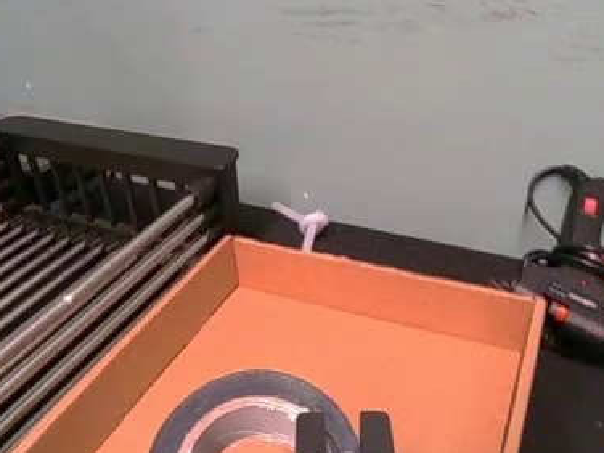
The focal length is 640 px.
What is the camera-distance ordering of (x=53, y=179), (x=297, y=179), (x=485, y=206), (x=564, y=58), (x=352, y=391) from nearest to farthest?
(x=352, y=391), (x=564, y=58), (x=485, y=206), (x=53, y=179), (x=297, y=179)

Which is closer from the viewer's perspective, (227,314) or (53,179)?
(227,314)

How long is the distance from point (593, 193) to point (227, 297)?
24.0 centimetres

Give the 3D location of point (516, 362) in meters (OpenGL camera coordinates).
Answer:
(0.121, -0.077, -0.352)

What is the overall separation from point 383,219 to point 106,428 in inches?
10.18

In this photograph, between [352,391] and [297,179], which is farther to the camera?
[297,179]

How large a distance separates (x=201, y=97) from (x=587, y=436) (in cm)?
37.1

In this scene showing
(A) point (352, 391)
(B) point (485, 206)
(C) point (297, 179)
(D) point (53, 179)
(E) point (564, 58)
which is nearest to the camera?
(A) point (352, 391)

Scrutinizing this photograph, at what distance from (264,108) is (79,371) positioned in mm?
253

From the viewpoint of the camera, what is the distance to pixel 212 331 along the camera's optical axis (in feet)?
1.28

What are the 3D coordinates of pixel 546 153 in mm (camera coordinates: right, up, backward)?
(160, 48, -409)

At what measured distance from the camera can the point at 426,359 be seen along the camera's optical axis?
359 mm

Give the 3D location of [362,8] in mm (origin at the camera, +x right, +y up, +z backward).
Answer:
(40, 144, -420)

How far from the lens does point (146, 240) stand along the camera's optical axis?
1.144 feet

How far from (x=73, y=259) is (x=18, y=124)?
11.4cm

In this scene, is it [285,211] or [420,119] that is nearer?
[420,119]

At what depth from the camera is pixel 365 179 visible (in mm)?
482

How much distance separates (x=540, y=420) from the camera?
31.5 cm

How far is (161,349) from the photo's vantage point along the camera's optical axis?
35.9 centimetres

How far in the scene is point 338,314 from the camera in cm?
39.9

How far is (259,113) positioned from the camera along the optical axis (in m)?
0.50

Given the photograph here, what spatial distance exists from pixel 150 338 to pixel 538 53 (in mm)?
284

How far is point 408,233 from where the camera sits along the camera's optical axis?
48.7cm
